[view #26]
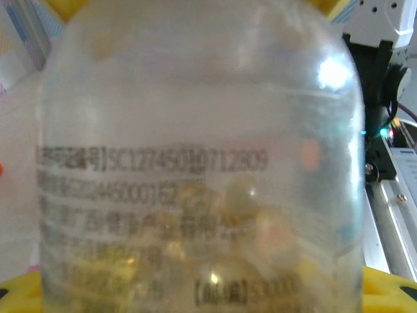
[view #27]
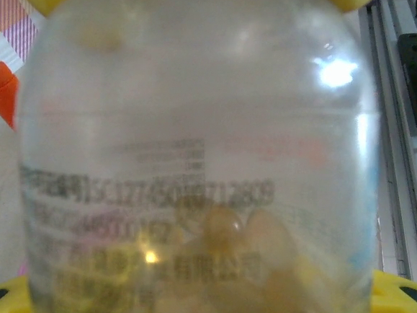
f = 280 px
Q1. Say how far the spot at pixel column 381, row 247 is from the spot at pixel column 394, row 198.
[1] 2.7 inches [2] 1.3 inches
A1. 1

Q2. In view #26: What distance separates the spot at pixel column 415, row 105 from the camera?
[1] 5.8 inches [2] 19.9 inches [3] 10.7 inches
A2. 2

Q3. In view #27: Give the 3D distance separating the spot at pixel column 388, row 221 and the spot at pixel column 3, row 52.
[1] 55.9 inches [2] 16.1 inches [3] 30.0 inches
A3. 3

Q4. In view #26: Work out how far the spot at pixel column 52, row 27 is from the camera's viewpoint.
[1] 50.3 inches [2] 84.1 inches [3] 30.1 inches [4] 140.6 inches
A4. 3

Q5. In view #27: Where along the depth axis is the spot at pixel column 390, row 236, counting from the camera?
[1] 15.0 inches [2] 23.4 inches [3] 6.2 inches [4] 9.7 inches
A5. 4

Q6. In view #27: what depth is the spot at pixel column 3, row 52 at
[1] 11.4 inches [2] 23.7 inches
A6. 2

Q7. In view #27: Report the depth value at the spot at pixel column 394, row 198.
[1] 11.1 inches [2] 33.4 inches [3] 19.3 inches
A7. 1

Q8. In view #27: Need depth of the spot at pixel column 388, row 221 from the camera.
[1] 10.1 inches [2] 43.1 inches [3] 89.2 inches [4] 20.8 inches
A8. 1

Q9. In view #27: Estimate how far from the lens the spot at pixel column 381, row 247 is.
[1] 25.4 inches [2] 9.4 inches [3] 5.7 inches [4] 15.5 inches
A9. 2

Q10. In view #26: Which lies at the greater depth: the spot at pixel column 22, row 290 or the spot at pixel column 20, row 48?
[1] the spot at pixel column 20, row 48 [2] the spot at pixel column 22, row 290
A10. 1

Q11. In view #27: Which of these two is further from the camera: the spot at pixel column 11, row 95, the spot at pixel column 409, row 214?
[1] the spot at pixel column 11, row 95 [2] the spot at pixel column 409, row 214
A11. 1

